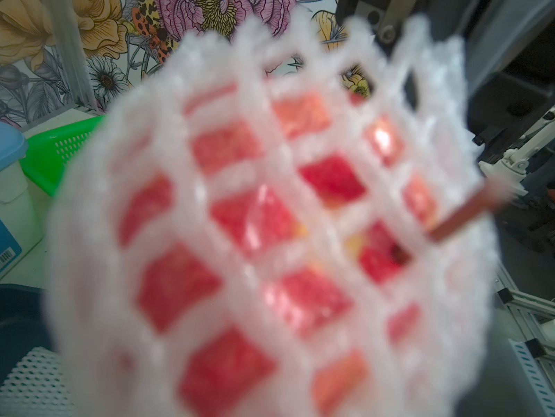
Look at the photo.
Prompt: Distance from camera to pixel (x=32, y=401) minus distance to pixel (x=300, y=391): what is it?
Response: Approximately 0.188 metres

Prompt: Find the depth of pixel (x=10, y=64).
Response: Approximately 0.497 metres

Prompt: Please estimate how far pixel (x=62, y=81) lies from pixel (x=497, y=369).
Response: Approximately 1.196 metres

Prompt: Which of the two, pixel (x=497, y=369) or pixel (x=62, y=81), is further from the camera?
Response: Pixel (x=62, y=81)

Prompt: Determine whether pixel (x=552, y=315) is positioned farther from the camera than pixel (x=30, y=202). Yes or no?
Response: Yes

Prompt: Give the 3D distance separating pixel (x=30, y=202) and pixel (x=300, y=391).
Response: Approximately 0.463 metres

